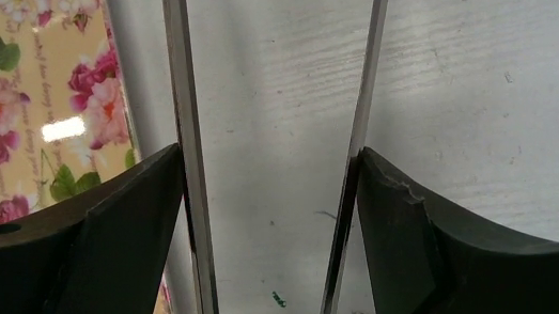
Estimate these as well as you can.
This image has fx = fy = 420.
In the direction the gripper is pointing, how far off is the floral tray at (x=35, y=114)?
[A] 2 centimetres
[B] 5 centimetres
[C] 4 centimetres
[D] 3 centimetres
B
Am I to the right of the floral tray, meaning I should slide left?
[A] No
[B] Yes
B
